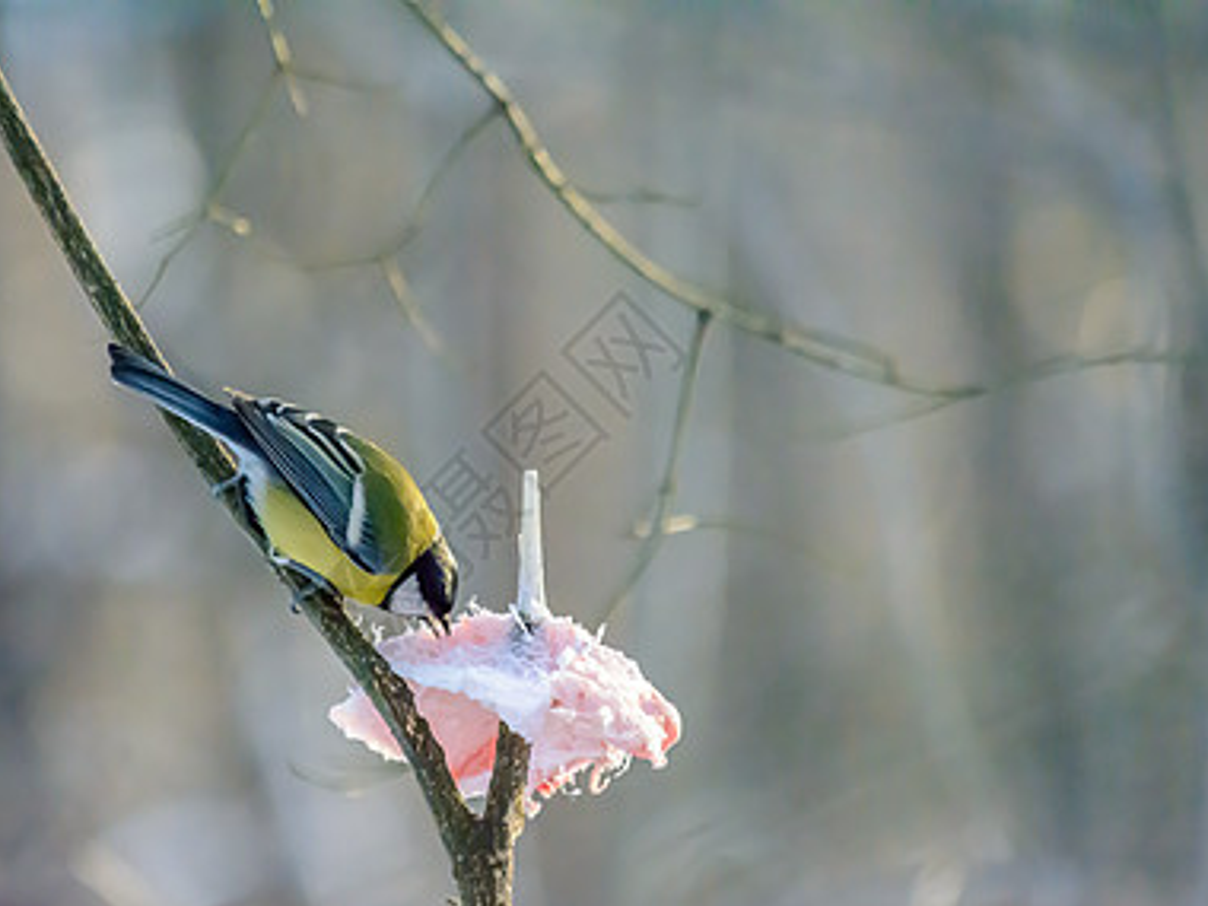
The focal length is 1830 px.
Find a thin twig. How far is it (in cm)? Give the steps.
Position in the image: (669, 472)
Endpoints: (605, 621), (710, 313)
Size in the image = √((710 - 605)² + (621 - 313)²) = 325 px
Real size ≈ 11.7 cm
Distance from the camera = focal length × real size / size in the image = 1830 × 11.7 / 325 = 65.9 cm
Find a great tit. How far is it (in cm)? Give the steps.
Position in the image: (319, 494)
Endpoints: (112, 344), (453, 599)
Size in the image = √((453 - 112)² + (599 - 344)²) = 426 px
Real size ≈ 14.1 cm
Distance from the camera = focal length × real size / size in the image = 1830 × 14.1 / 426 = 60.6 cm
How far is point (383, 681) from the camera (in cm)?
46.6
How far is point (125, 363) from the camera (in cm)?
49.5
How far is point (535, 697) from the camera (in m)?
0.454
